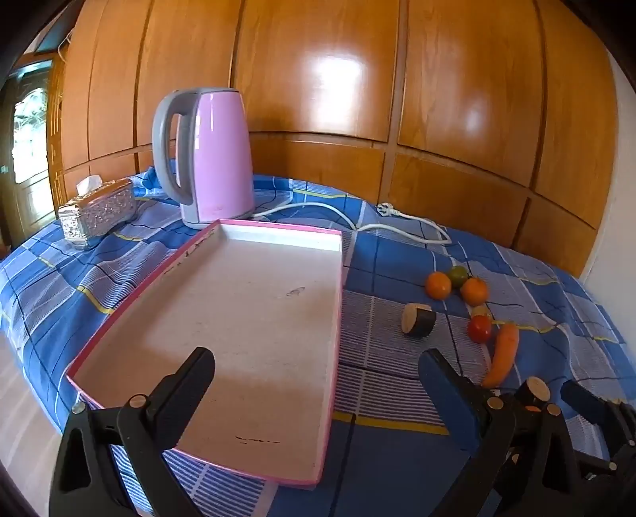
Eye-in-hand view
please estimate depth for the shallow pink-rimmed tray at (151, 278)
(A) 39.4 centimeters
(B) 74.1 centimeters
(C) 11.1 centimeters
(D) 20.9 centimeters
(D)
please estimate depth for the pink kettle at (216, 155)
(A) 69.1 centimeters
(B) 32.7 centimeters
(B)
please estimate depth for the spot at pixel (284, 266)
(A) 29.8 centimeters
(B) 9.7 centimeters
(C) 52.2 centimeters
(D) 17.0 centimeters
(A)
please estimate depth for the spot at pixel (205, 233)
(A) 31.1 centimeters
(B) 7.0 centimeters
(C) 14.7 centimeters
(A)
